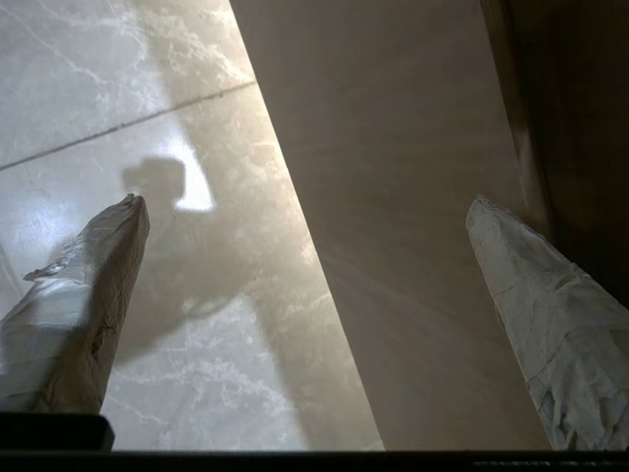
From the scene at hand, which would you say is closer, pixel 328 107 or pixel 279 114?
pixel 328 107

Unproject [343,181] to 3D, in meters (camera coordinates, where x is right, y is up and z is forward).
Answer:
(0.014, 0.029, 0.227)

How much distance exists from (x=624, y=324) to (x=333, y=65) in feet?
0.478

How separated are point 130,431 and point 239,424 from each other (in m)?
0.155

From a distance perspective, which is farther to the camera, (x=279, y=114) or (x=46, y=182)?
(x=46, y=182)

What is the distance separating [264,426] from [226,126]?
441 millimetres

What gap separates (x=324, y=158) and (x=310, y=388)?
0.482m

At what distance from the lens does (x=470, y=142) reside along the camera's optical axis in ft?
0.398

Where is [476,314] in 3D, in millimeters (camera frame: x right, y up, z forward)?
(56, -28, 153)

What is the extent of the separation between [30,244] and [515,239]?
568mm

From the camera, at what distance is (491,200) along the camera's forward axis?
0.123m

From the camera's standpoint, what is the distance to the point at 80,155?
1.651 ft

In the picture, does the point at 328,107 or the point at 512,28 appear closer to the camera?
the point at 512,28

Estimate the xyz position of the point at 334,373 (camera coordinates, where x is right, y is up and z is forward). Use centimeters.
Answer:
(2.9, -20.9, 64.6)

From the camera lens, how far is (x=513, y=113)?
11.2cm

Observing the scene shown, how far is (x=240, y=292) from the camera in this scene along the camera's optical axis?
58.6 centimetres

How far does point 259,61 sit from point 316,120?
0.355 feet

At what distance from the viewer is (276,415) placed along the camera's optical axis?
62.9 cm

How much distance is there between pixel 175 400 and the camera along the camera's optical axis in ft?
1.906

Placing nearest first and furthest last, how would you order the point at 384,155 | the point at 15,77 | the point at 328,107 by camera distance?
the point at 384,155, the point at 328,107, the point at 15,77

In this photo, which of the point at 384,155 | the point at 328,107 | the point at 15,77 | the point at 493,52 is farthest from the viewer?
the point at 15,77

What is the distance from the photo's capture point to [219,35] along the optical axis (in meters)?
0.534

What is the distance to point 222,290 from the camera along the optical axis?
57.9 cm
